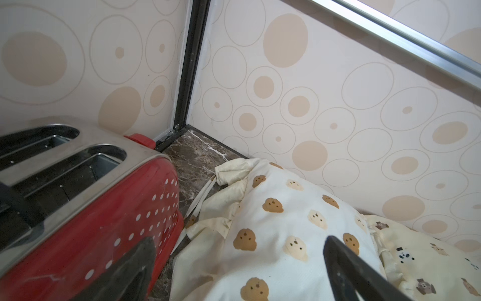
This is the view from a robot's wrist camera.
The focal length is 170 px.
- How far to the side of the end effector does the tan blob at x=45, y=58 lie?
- Left 227 mm
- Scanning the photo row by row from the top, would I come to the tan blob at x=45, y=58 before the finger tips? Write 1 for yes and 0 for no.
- 1
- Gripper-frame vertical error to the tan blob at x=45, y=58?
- Up 89 mm
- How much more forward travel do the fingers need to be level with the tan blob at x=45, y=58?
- 160 mm
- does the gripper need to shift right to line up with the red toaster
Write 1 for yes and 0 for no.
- 0
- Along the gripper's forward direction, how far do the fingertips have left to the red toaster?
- 26 mm
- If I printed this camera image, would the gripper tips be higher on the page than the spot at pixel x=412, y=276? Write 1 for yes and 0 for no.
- 1
